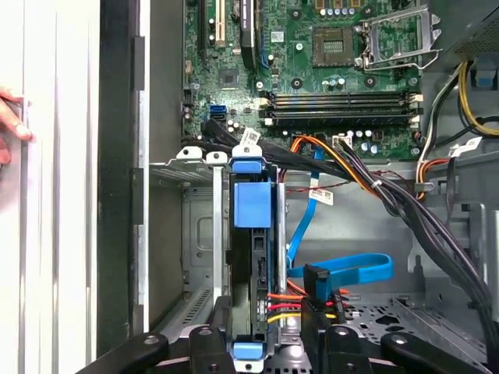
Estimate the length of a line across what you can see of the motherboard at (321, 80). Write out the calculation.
Physical size: about 24.5 cm
Edges: (184, 80), (419, 80)
Apparent size = 419 - 184 = 235 px
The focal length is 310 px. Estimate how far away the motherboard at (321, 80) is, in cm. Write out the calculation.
Depth = focal length * physical size / apparent size = 310 * 24.5 / 235 = 32.3 cm
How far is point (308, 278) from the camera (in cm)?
15.9
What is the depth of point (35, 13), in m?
0.37
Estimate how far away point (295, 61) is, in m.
0.33
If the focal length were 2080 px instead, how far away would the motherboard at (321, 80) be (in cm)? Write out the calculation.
Depth = focal length * physical size / apparent size = 2080 * 24.5 / 235 = 216.9 cm
